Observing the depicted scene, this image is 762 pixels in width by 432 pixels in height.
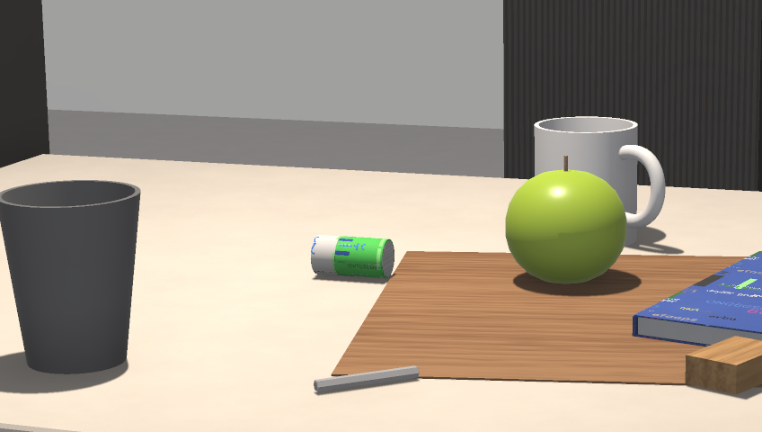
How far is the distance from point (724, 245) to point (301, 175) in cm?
42.4

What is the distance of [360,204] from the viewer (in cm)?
152.7

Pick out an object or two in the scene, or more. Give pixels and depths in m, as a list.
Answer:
- battery (352, 256): 1.274 m

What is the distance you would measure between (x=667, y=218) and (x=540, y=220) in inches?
10.20

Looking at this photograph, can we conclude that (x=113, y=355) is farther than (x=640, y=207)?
No

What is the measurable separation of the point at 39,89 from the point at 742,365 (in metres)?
0.921

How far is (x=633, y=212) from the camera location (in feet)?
4.505

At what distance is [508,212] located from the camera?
1253mm

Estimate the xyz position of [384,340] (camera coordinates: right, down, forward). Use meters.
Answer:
(0.002, 0.072, 1.132)

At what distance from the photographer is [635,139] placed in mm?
1365

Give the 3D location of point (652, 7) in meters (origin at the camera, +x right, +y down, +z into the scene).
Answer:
(0.369, -0.283, 2.652)

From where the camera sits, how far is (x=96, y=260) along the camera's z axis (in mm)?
1064

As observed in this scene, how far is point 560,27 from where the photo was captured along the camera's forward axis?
106.44 inches

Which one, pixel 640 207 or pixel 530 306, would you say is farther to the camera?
pixel 640 207

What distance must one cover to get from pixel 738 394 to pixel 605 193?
24.4 centimetres

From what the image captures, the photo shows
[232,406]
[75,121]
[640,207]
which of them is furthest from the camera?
[75,121]

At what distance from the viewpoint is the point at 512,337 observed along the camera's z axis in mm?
1135

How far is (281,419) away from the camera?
0.993m
